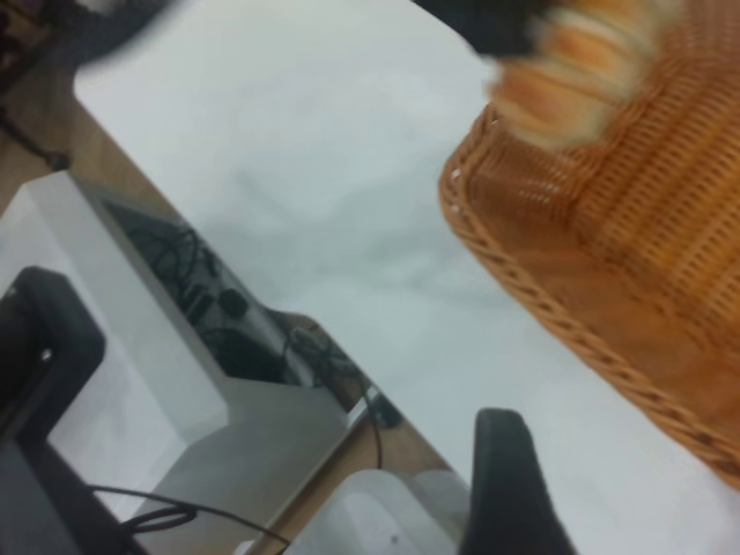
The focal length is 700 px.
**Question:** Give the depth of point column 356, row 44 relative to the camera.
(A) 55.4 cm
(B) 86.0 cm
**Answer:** A

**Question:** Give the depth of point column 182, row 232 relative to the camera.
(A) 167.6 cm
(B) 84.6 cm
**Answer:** A

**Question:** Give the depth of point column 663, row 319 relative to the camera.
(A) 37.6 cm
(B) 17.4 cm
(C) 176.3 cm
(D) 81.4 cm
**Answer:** A

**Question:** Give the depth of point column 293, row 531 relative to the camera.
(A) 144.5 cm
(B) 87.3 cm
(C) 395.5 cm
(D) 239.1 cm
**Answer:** A

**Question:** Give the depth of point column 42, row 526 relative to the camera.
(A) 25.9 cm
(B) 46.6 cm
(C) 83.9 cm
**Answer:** B

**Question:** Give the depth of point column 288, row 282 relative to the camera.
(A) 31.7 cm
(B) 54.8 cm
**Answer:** B

